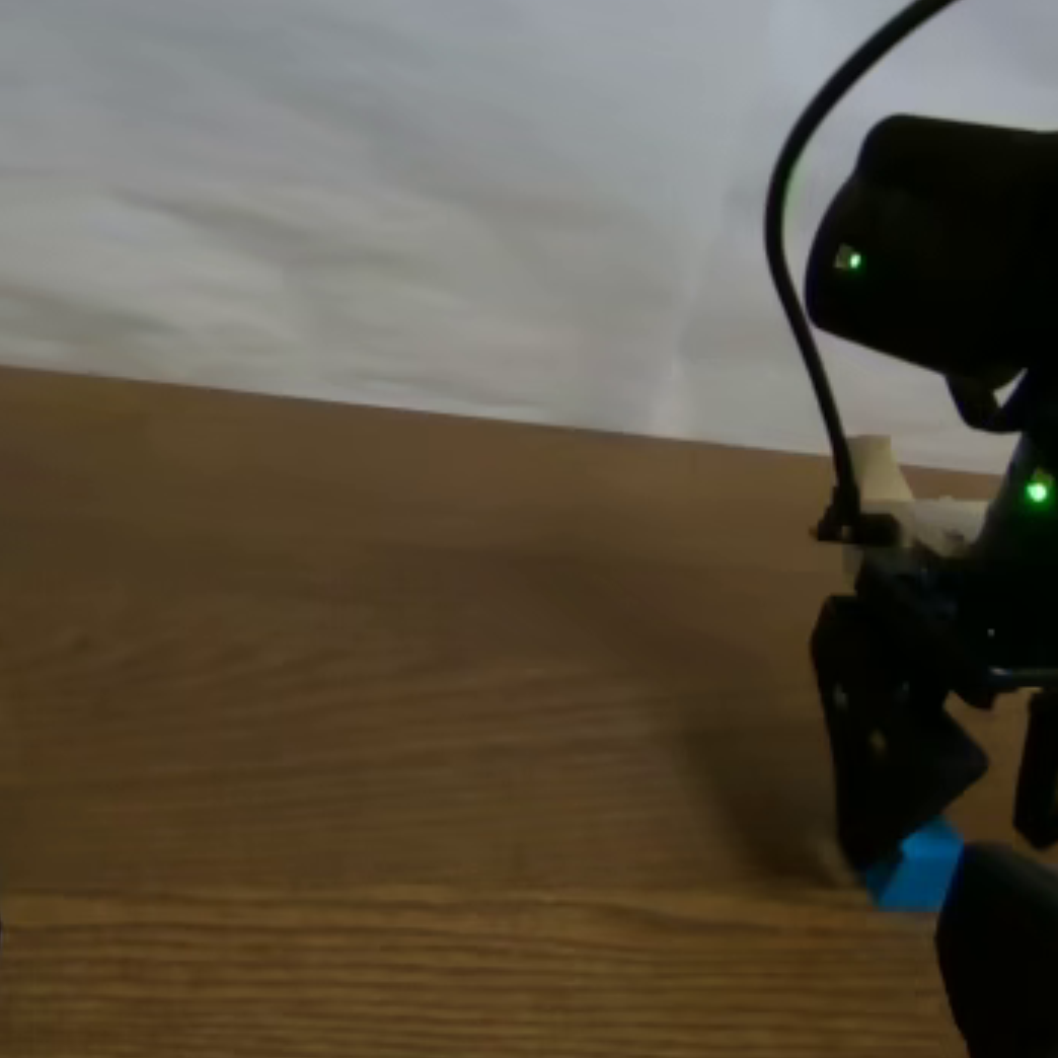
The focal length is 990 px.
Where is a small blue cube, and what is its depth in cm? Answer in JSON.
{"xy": [907, 883], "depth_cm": 33.5}
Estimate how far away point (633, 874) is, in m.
0.336
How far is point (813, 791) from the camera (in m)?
0.388
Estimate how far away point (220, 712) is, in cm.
36.8
